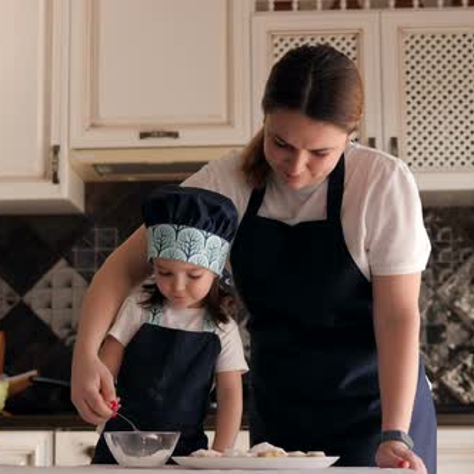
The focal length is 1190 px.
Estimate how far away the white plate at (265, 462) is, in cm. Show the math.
Opposite edges: (174, 462), (336, 462)
Real size ≈ 19.8 cm
Apparent size = 336 - 174 = 162 px
Distance from the camera = focal length × real size / apparent size = 1190 × 19.8 / 162 = 145.4 cm
